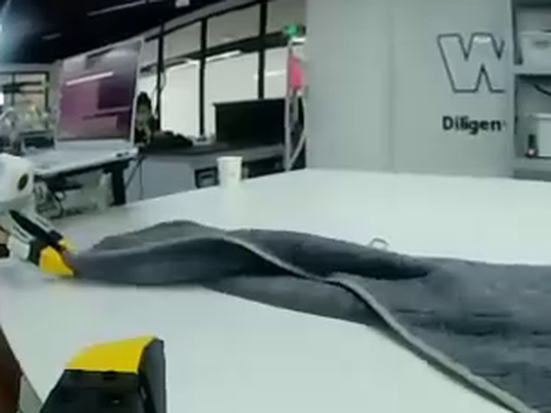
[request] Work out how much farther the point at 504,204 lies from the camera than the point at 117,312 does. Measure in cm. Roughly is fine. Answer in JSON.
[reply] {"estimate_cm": 35}
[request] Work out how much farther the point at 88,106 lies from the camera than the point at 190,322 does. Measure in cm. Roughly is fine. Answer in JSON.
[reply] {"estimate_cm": 50}
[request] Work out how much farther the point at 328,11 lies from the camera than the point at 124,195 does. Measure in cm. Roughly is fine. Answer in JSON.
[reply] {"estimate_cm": 195}
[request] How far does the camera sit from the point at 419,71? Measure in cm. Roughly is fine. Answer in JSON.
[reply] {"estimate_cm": 269}
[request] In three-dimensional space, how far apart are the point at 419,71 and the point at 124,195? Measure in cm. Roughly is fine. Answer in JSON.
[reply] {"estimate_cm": 249}
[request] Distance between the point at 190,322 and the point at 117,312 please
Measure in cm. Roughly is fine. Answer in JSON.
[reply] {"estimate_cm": 9}
